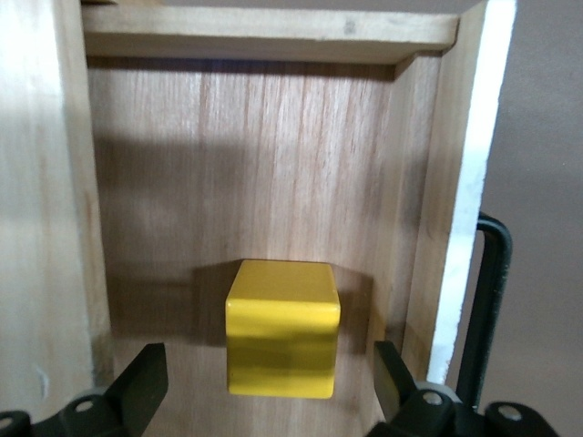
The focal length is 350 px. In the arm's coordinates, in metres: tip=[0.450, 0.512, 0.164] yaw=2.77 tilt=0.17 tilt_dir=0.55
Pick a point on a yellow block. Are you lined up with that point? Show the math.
Yellow block: at (283, 328)
Where the gripper would land: (270, 348)
Gap right in the picture ≈ 0.009 m
Gap up in the picture ≈ 0.021 m
Picture right, in the arm's axes = (cos(yaw), sin(yaw)) = (cos(2.77), sin(2.77)) = (-0.932, 0.363)
Picture up, in the arm's axes = (-sin(yaw), cos(yaw)) = (-0.363, -0.932)
Move = gap right · picture right + gap up · picture up = 0.009 · (-0.932, 0.363) + 0.021 · (-0.363, -0.932) = (-0.016, -0.016) m
Goal = tip + move = (0.450, 0.512) + (-0.016, -0.016) = (0.434, 0.496) m
Distance to move = √((-0.016)² + (-0.016)²) = 0.023 m
Lined up (within 0.02 m)? 0.023 ≥ 0.02, so no
